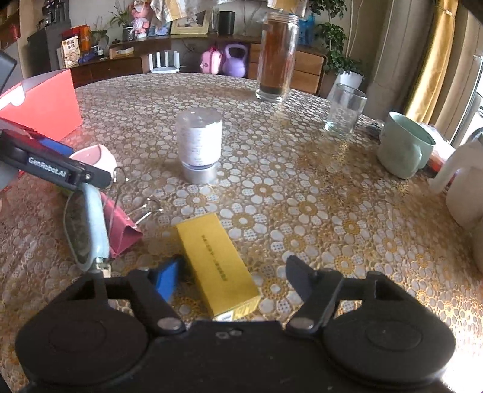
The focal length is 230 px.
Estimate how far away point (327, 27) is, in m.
1.13
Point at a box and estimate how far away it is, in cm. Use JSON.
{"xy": [230, 293], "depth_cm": 11.9}
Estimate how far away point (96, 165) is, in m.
0.20
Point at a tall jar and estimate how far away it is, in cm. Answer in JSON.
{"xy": [280, 27], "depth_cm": 28.1}
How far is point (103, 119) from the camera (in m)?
0.32
